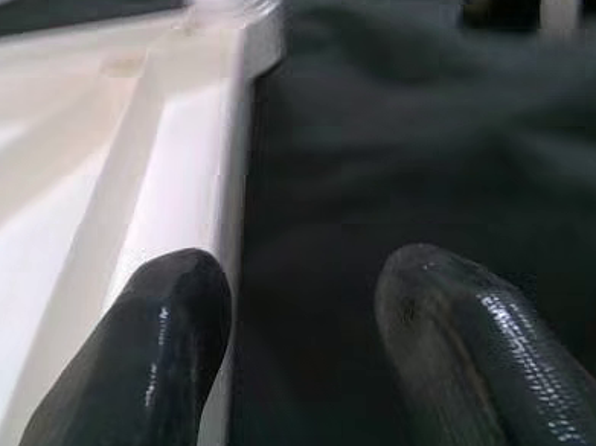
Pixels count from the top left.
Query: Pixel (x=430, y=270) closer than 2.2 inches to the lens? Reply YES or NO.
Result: NO
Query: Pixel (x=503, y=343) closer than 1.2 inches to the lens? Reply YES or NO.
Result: NO
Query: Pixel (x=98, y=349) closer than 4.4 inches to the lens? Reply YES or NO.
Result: YES
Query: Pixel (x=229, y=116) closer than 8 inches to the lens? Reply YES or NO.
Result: NO
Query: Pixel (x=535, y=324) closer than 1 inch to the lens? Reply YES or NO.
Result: NO
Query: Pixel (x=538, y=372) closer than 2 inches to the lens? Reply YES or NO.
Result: NO
